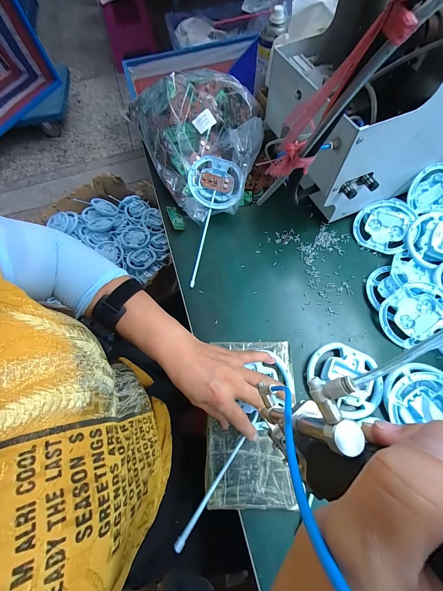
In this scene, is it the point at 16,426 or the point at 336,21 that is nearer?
the point at 16,426

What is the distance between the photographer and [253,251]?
0.475 meters

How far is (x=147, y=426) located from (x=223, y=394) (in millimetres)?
114

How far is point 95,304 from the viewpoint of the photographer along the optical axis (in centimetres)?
31.3

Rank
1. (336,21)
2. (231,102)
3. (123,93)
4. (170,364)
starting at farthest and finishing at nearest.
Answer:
(123,93) → (231,102) → (336,21) → (170,364)

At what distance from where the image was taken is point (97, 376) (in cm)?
22.8

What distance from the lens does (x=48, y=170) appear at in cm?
164.4

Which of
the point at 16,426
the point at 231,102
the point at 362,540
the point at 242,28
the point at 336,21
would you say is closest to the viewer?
the point at 362,540

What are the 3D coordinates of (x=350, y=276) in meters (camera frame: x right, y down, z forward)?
(0.228, -0.034, 0.448)

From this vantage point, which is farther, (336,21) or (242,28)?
(242,28)

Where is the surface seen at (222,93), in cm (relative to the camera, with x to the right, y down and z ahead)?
(0.3, -38.9, 48.8)

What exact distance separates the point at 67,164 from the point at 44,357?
191.3 cm

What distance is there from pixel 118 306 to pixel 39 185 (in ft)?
5.733

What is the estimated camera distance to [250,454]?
0.325 meters

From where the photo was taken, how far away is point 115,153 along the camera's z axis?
5.398ft

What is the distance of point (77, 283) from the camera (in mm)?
316

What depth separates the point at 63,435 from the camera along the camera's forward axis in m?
0.184

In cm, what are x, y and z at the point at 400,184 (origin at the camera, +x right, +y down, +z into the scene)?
(33.8, -20.8, 47.7)

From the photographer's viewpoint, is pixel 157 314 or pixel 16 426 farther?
pixel 157 314

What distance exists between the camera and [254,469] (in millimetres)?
319

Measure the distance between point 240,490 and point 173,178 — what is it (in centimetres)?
50.9

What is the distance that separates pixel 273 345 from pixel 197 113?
1.487ft

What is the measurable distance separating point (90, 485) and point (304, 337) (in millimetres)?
328
